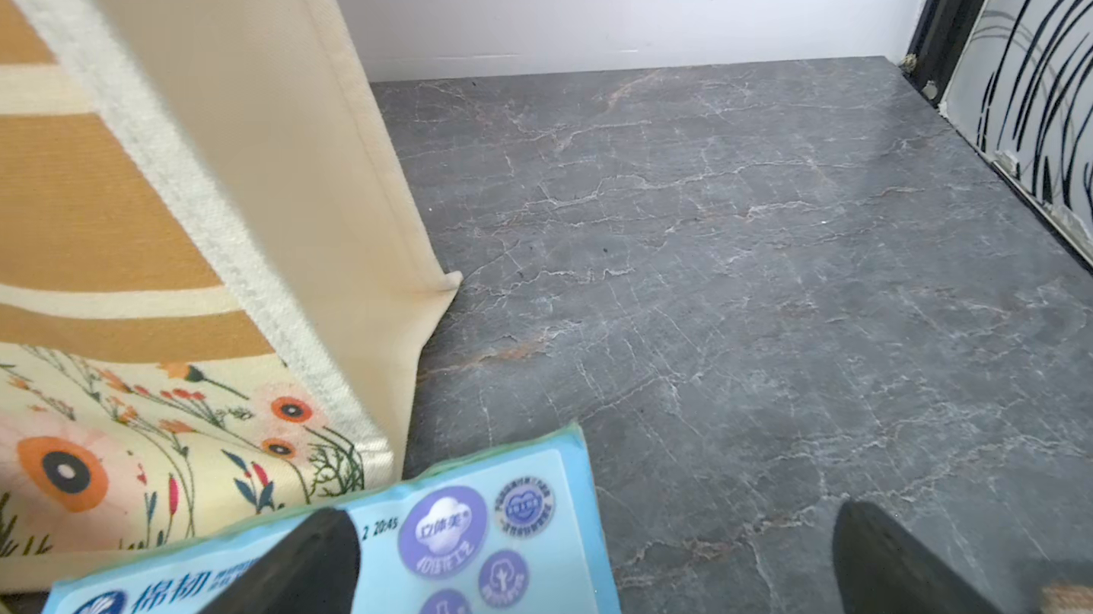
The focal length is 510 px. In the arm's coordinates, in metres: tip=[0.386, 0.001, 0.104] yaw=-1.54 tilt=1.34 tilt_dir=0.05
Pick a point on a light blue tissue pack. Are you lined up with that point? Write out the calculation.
Light blue tissue pack: at (484, 609)
Where the gripper would land if lowered vertically: (603, 598)
Error right in the picture ≈ -0.026 m
Error up in the picture ≈ -0.003 m
Picture right, in the arm's axes = (cos(yaw), sin(yaw)) = (cos(-1.54), sin(-1.54)) = (0.031, -1.000)
Picture up, in the arm's axes = (-sin(yaw), cos(yaw)) = (1.000, 0.031)
Move = error right * picture right + error up * picture up = -0.026 * (0.031, -1.000) + (-0.003) * (1.000, 0.031) = (-0.004, 0.026) m
Target = tip + move = (0.386, 0.001) + (-0.004, 0.026) = (0.382, 0.027) m
Distance to move = sqrt((-0.004)^2 + 0.026^2) = 0.026 m
Lined up (within 0.02 m)? 0.026 >= 0.02, so no
